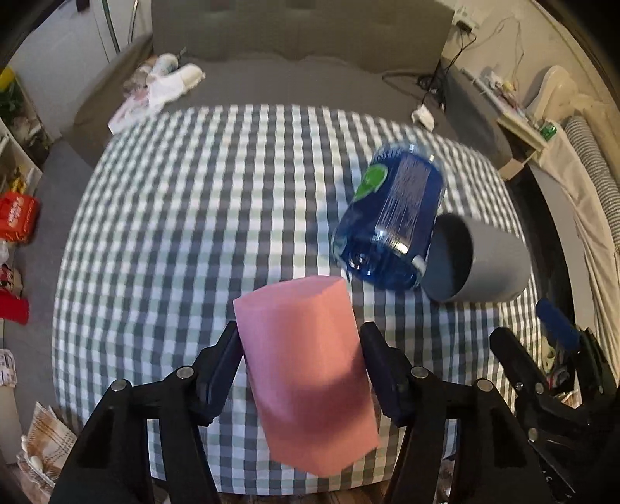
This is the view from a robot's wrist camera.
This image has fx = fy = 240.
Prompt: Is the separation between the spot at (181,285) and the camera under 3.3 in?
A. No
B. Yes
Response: A

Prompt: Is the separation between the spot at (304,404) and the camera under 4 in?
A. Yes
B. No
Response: A

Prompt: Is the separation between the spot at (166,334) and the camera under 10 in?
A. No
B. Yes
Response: B

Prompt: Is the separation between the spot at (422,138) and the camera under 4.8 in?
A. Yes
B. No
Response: B

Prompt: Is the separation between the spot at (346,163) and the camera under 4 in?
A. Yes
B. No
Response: B

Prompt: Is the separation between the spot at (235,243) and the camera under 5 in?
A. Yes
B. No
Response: B

